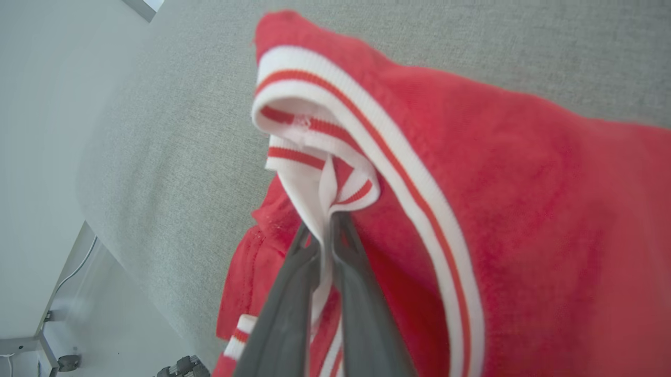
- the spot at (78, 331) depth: 107.2 cm
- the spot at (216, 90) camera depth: 23.2 cm
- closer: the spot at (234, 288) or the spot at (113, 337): the spot at (234, 288)
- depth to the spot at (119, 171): 30.2 cm
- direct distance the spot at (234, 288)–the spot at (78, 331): 148.2 cm
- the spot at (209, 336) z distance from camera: 18.5 cm
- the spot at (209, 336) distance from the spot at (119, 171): 24.6 cm
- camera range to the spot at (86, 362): 100.3 cm
